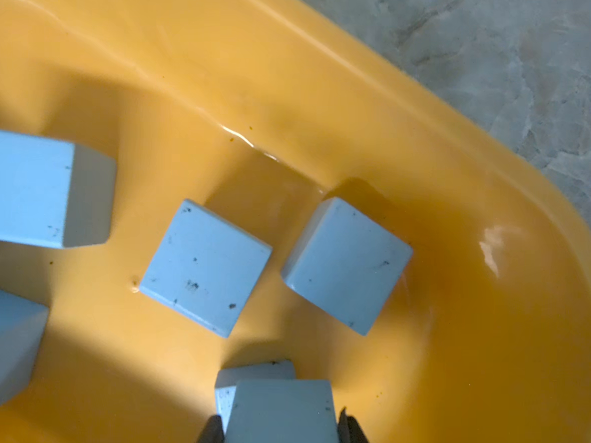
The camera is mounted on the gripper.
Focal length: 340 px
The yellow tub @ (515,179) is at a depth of 7.6 cm.
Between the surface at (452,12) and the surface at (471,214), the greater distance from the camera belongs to the surface at (452,12).
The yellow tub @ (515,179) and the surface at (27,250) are 15.2 cm apart.
